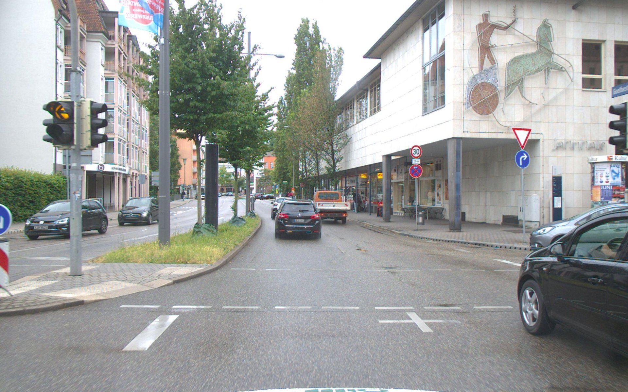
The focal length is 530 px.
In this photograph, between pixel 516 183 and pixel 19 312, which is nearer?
pixel 19 312

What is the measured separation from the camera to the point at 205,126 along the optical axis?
625 inches

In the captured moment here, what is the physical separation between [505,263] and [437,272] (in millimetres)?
2687

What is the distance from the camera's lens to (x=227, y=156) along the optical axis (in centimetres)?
2390

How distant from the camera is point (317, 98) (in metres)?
48.1

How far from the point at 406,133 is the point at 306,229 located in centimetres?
1128

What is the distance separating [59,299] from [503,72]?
65.4 ft

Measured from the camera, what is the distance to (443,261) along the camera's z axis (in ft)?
44.5

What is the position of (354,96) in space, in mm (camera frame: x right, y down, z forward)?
(3025, -7872, 45423)

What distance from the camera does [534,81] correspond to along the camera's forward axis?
2270cm

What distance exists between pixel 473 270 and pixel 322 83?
124ft

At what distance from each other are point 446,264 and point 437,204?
21749 mm

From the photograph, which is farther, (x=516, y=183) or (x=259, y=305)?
(x=516, y=183)

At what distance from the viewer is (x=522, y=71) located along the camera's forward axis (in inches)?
891

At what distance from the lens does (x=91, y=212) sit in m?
21.3

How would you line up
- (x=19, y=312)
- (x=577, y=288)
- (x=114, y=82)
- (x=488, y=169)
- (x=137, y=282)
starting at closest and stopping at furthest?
(x=577, y=288) < (x=19, y=312) < (x=137, y=282) < (x=488, y=169) < (x=114, y=82)

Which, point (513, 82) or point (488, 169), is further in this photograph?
point (488, 169)

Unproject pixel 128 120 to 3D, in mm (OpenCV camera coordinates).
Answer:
(-20969, -7588, 58060)

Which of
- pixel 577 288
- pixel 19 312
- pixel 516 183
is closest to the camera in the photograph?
pixel 577 288

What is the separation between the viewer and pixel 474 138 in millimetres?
22216

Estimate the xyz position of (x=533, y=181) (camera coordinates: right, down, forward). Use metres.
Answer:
(9.49, -0.50, 23.39)

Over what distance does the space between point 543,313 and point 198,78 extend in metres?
12.2

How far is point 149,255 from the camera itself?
12.0m
